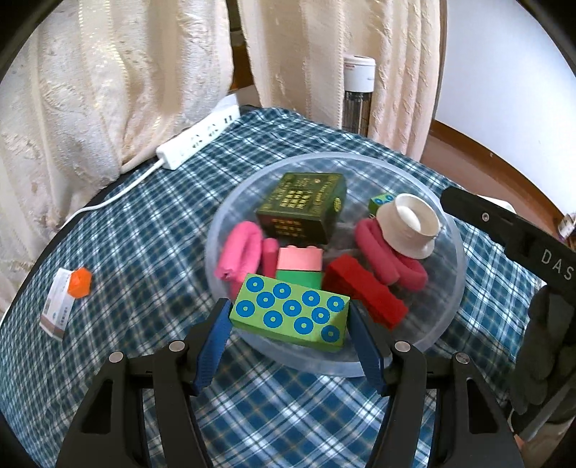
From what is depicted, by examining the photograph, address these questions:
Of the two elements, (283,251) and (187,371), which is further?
(283,251)

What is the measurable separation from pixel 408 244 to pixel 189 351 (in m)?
0.172

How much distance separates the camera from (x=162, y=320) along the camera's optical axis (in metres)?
0.172

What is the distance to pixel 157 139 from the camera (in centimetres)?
29.9

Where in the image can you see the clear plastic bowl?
(455,230)

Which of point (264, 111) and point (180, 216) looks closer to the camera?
point (180, 216)

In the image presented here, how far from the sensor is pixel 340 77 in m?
0.390

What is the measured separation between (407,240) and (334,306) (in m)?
0.097

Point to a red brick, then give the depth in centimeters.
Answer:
[364,290], 14.1 centimeters

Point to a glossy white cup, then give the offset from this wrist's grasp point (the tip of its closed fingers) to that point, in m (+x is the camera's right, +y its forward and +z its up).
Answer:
[409, 225], offset (0.097, 0.028, 0.049)

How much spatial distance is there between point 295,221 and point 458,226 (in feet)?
0.638

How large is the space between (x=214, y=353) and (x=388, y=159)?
31.5cm

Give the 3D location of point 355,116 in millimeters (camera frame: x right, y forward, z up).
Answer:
(188, 535, 360)

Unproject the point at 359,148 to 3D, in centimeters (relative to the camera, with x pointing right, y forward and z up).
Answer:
(10.6, 30.1, 14.4)

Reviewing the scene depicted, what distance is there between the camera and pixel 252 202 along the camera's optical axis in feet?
0.737

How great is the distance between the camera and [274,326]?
105mm

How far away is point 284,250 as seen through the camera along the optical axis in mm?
168

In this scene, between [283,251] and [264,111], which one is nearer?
[283,251]

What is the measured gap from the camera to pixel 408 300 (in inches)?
6.48

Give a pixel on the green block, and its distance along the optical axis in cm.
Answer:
(291, 317), 10.9 cm

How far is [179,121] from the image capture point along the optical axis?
0.283 m

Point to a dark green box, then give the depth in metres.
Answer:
(302, 207), 0.181 metres
